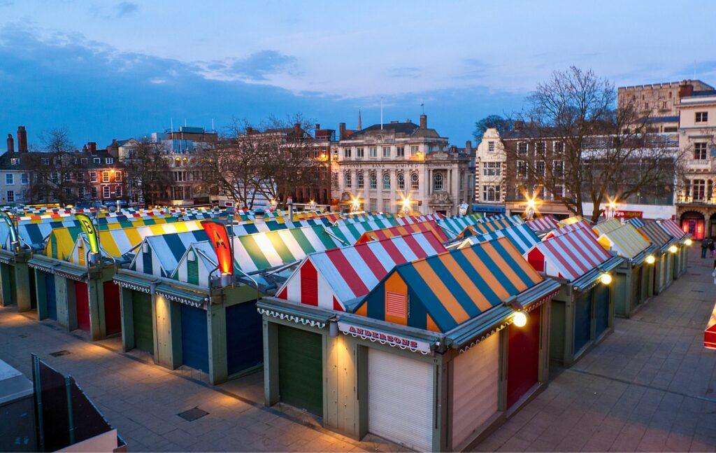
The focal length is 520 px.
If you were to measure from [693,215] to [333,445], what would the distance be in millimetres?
46744

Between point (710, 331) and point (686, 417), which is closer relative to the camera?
point (710, 331)

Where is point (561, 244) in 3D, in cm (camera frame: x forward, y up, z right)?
(1547, -54, 603)

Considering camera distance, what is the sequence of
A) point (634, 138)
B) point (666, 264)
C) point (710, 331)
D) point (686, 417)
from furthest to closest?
point (634, 138) > point (666, 264) > point (686, 417) > point (710, 331)

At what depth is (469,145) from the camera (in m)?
77.9

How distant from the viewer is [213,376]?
1325 cm

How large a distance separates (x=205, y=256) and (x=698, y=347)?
588 inches

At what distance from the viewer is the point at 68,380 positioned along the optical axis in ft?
19.6

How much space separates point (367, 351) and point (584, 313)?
327 inches

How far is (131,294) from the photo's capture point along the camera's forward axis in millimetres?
15844

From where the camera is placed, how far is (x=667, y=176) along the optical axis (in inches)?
1577

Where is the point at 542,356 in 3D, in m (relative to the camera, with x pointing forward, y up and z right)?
(12.82, -3.17, 4.52)

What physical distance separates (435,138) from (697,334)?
49146 mm

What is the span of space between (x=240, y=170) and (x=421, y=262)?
4291 centimetres

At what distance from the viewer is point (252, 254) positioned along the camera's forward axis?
1487 centimetres

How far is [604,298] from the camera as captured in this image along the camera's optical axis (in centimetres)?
1686

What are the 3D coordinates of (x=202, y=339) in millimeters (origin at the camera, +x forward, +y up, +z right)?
(13953, -3023, -4152)

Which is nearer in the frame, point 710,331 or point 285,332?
point 710,331

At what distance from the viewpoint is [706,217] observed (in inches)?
1750

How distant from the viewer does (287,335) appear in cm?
1165

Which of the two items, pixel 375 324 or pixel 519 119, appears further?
pixel 519 119

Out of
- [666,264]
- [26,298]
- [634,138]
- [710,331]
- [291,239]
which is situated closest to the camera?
[710,331]

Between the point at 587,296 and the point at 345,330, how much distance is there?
29.1ft
